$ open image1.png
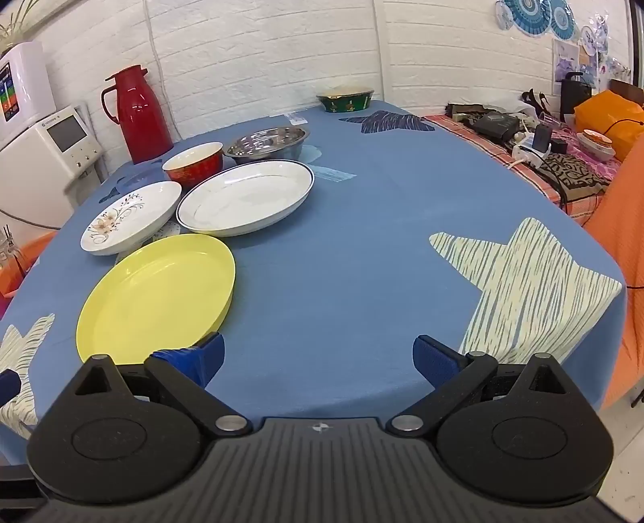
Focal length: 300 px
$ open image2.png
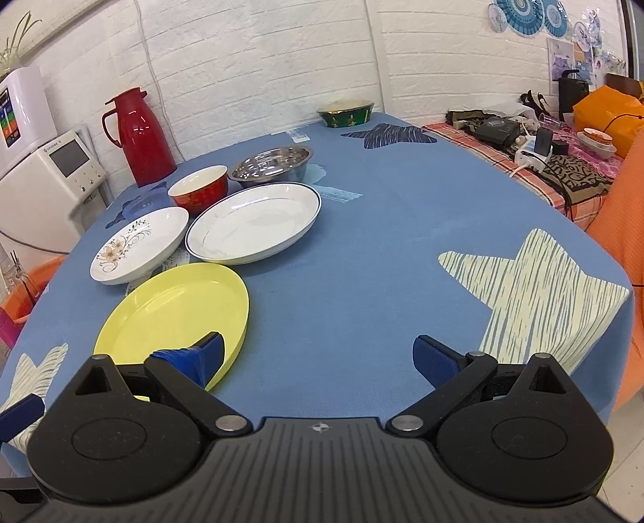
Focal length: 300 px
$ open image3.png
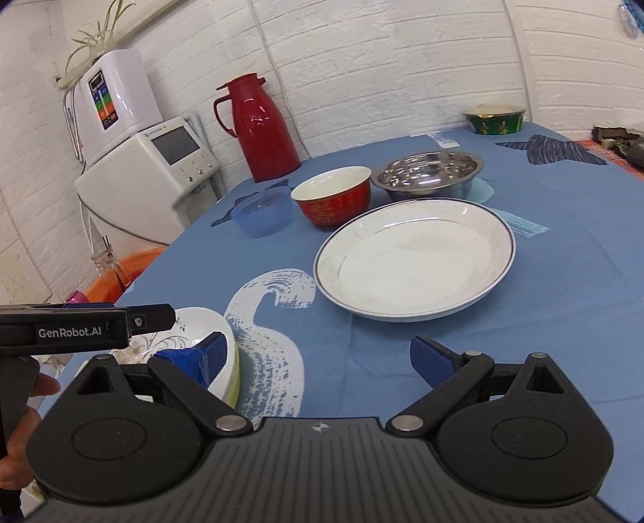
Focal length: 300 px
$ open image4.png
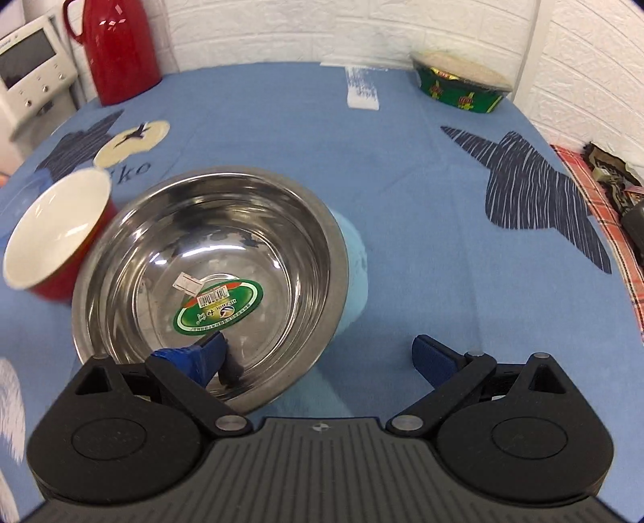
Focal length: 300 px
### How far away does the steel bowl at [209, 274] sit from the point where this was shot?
0.156 metres

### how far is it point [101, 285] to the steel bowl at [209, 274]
0.062 metres

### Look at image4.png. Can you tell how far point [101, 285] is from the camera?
0.124 metres

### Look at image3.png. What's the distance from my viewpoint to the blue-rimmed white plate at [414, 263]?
0.266 metres

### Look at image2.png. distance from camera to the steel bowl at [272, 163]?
0.500 metres

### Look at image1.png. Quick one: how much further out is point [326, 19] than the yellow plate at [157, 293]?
0.402 metres

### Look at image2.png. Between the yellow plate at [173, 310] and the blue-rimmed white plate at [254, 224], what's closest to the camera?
the yellow plate

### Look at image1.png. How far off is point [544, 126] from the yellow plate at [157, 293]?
0.842 metres

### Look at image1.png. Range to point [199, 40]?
0.642 metres

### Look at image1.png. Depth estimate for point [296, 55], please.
0.735 metres

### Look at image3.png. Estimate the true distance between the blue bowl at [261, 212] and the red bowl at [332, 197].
0.119 metres

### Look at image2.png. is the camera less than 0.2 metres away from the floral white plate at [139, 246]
no

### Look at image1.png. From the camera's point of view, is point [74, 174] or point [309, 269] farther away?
point [74, 174]

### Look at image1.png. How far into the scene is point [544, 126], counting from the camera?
0.532 metres

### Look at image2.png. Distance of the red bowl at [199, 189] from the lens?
0.416 metres

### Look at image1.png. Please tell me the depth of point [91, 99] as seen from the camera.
0.641 metres

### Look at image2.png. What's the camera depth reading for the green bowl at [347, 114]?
0.718 metres

